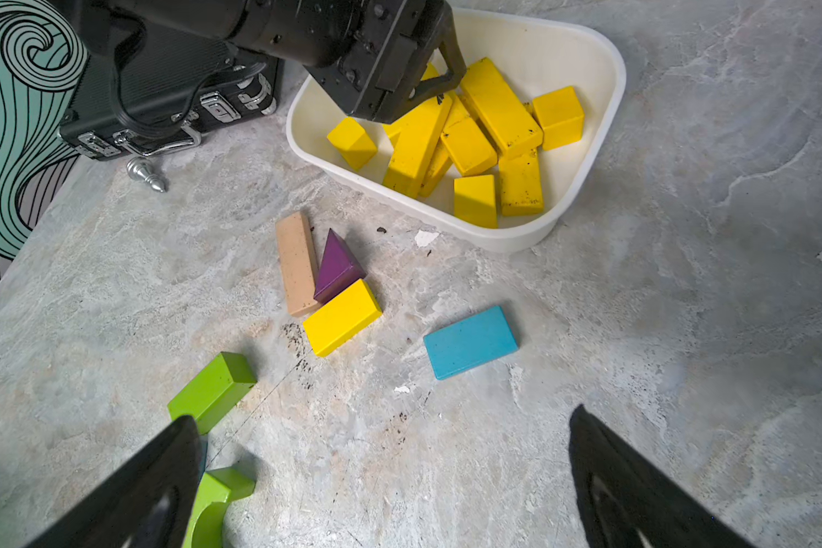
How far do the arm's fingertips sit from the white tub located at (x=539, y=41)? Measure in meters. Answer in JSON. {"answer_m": 0.291}
